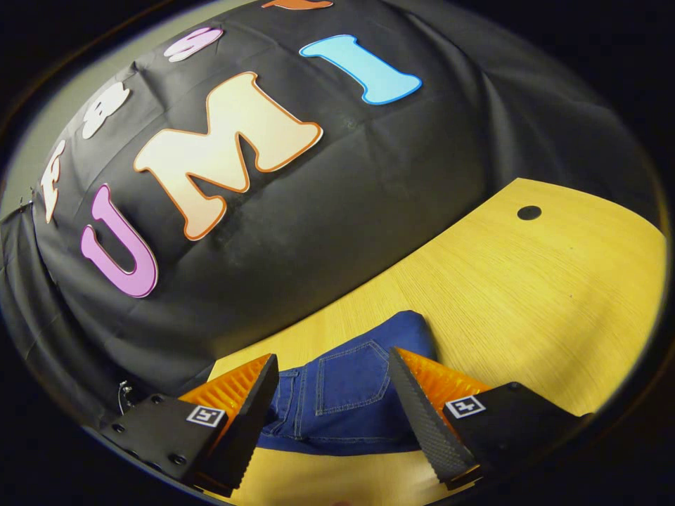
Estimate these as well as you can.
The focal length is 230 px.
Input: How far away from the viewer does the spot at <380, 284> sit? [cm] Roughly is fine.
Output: 53 centimeters
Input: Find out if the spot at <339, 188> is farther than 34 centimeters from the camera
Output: yes
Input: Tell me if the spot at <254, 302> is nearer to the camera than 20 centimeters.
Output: no
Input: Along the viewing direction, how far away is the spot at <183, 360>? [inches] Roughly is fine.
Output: 21 inches
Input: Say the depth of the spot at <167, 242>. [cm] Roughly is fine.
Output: 43 centimeters
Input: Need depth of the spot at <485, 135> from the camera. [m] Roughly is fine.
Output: 0.46 meters
